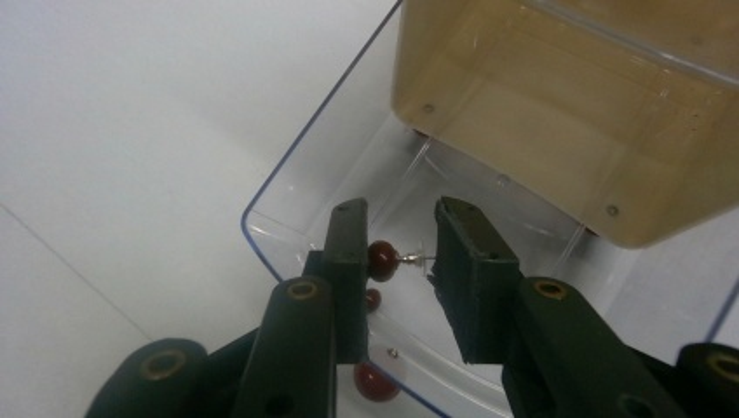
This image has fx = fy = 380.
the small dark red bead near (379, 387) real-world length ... 0.6 inches.
